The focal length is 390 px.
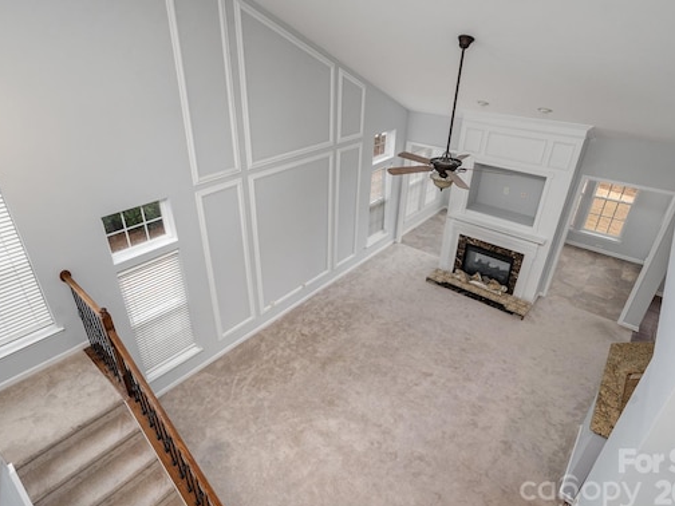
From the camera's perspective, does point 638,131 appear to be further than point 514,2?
Yes

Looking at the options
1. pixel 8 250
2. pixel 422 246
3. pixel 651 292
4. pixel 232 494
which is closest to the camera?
pixel 8 250

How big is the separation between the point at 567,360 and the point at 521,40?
15.3 ft

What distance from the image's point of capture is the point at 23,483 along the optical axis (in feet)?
9.69

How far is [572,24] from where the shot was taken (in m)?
3.07

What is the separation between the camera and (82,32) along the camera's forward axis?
316 centimetres

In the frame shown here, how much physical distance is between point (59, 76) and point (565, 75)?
473 cm

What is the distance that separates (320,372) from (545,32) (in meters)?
4.74

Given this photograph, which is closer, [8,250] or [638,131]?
[8,250]

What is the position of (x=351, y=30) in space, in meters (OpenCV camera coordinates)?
(0.16, -2.53, 4.32)

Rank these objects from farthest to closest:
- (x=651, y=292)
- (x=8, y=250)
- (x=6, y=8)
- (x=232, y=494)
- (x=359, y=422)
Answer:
(x=651, y=292), (x=359, y=422), (x=232, y=494), (x=8, y=250), (x=6, y=8)

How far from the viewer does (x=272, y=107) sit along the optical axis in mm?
4875

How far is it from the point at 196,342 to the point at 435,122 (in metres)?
5.62

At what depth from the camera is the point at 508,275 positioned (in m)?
7.32

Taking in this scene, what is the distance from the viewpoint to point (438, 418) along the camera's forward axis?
5.03 meters

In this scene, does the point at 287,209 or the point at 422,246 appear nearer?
the point at 287,209

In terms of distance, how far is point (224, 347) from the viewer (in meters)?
5.76

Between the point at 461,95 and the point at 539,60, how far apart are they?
179 centimetres

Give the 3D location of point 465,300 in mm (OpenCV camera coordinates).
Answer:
(2350, 870, 7226)

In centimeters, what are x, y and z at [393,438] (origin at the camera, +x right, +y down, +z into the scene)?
(67, 225, 478)

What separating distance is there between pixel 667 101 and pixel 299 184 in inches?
171

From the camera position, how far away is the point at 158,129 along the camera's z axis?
12.8 feet

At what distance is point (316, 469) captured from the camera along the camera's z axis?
4422mm
